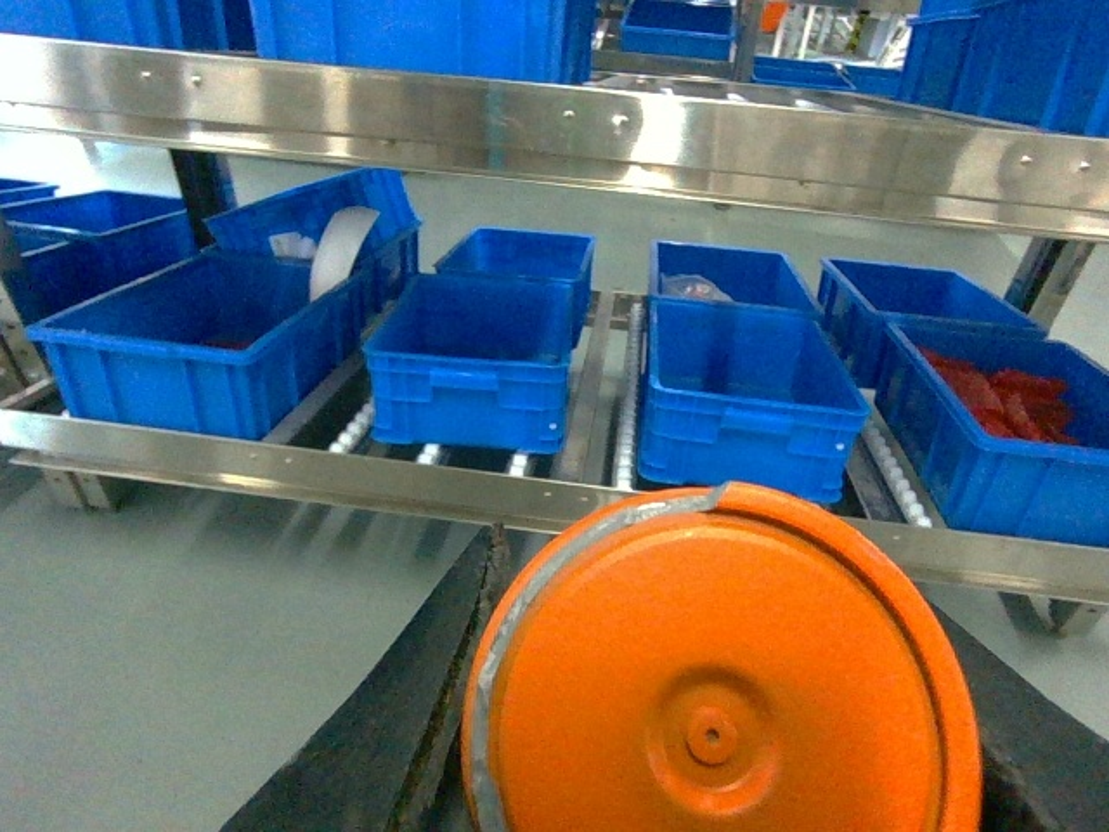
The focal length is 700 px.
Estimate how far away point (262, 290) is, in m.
1.461
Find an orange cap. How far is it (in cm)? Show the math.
Position in the image: (719, 685)
Edge pixels: (473, 657), (957, 657)
Size in pixels = 957 − 473 = 484 px
Actual size ≈ 4.5 cm
Distance = focal length × actual size ÷ size in pixels = 700 × 4.5 ÷ 484 = 6.5 cm
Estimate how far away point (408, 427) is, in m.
1.131
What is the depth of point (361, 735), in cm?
6.3
